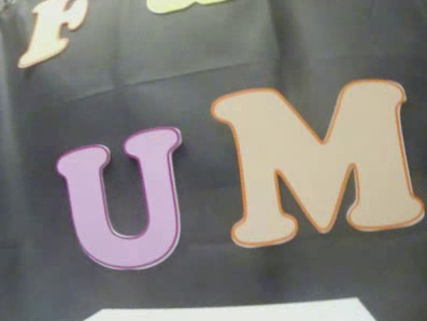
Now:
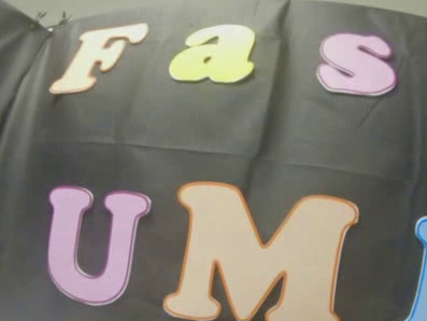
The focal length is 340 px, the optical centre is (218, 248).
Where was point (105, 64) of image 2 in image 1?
[73, 23]
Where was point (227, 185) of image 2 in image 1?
[262, 89]
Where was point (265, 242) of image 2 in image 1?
[322, 138]
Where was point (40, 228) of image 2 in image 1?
[56, 207]
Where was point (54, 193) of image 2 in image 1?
[61, 162]
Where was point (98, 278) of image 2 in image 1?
[143, 235]
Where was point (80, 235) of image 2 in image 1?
[106, 196]
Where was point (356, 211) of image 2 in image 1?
[401, 89]
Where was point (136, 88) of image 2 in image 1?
[117, 33]
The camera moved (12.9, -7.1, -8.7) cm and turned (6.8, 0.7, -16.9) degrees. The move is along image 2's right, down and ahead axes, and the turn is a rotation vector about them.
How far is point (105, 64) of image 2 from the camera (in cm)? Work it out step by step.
Same point in image 1: (73, 23)
Lens distortion: too large to triangulate
Estimated depth ≈ 77.3 cm
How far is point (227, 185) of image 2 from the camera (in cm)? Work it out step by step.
Same point in image 1: (262, 89)
Lens distortion: too large to triangulate
Estimated depth ≈ 68.1 cm
